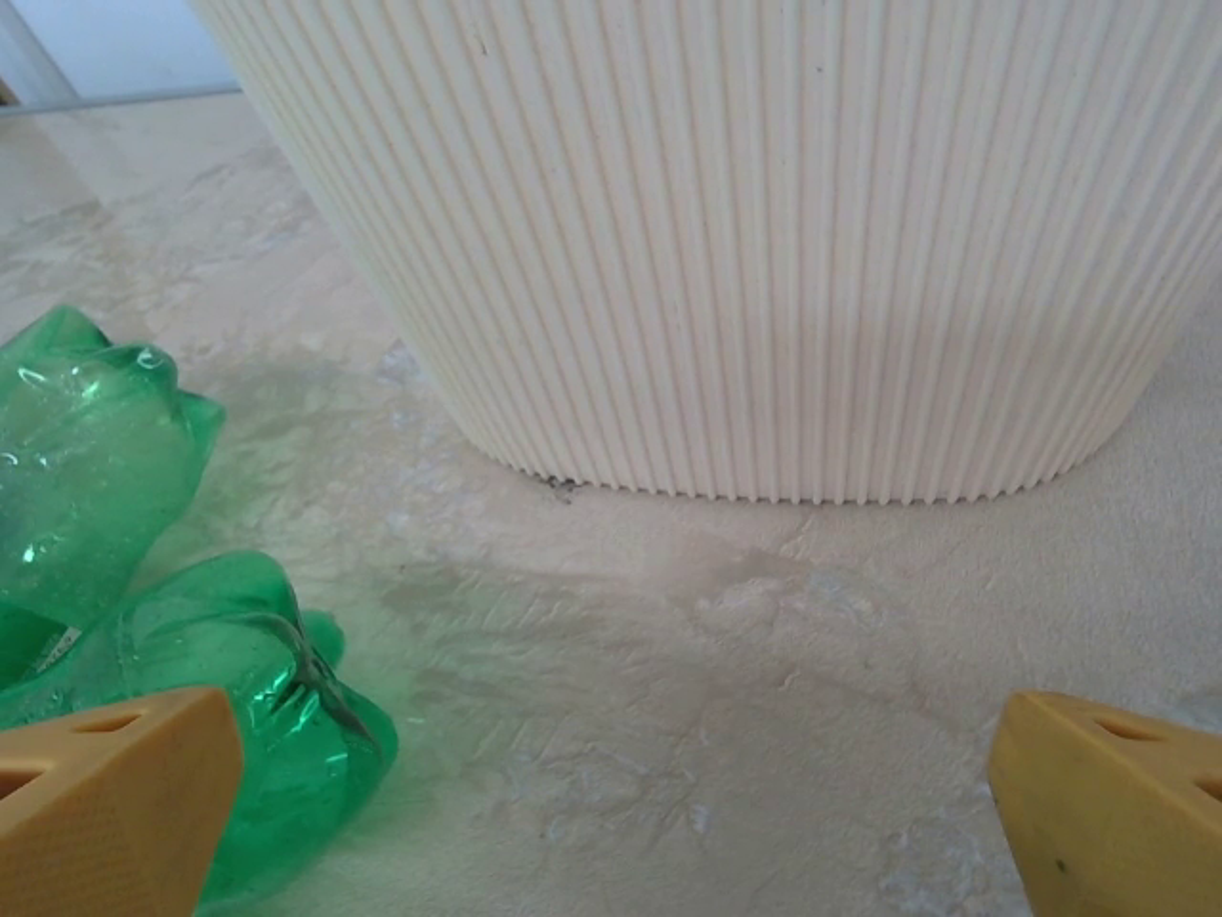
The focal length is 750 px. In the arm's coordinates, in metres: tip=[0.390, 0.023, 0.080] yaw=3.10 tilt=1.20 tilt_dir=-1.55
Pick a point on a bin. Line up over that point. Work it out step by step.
Bin: pixel (764, 230)
Going straight down, the gripper lands at: (670, 863)
Error right in the picture ≈ 0.028 m
Error up in the picture ≈ 0.074 m
Picture right, in the arm's axes = (cos(yaw), sin(yaw)) = (cos(3.10), sin(3.10)) = (-0.999, 0.042)
Picture up, in the arm's axes = (-sin(yaw), cos(yaw)) = (-0.042, -0.999)
Move = error right × picture right + error up × picture up = 0.028 × (-0.999, 0.042) + 0.074 × (-0.042, -0.999) = (-0.031, -0.073) m
Goal = tip + move = (0.390, 0.023) + (-0.031, -0.073) = (0.359, -0.050) m
Length of the move = √((-0.031)² + (-0.073)²) = 0.079 m
Already lined up (within 0.02 m)? 0.079 ≥ 0.02, so no
